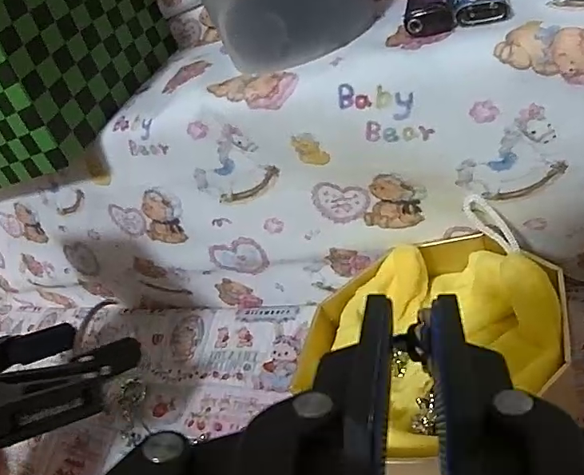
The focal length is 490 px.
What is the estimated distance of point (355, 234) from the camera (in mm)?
250

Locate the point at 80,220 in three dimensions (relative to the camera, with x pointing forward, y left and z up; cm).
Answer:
(30.4, 14.2, 0.8)

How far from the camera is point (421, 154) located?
194 mm

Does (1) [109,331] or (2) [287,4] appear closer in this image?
(2) [287,4]

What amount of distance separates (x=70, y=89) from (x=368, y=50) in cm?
16.1

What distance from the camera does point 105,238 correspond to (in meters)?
0.308

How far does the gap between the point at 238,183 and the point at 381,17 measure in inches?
4.31

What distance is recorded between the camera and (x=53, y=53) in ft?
0.740

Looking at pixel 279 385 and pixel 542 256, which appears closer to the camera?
pixel 542 256

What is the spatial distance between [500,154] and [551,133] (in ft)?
0.075

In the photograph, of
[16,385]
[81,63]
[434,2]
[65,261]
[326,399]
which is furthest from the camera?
[65,261]

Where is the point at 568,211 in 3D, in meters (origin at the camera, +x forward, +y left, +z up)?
(0.192, -0.122, 0.010)

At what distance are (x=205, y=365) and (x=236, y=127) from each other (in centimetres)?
15.4

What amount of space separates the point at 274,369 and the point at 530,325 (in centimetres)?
15.2

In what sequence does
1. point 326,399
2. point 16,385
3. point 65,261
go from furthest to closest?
point 65,261 > point 16,385 > point 326,399

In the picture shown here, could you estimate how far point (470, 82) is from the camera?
168mm

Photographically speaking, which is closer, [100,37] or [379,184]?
[379,184]

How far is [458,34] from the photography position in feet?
0.571

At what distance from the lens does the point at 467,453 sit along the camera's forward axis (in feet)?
0.226

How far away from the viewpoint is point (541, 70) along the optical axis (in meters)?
0.156

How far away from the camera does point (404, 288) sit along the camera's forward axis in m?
0.238

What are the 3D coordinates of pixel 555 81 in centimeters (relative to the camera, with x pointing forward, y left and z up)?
(15.6, -9.7, 5.8)

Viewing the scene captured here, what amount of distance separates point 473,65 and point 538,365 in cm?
11.6
